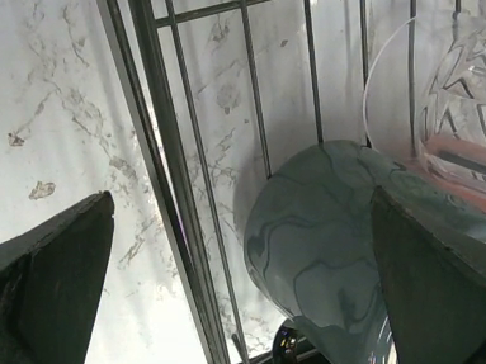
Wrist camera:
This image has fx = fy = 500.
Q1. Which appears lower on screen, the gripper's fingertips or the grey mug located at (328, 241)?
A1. the grey mug located at (328, 241)

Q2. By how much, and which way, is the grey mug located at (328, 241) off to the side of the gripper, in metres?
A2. right: 0.033 m

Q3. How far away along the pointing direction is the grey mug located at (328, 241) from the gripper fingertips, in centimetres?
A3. 1.2 cm

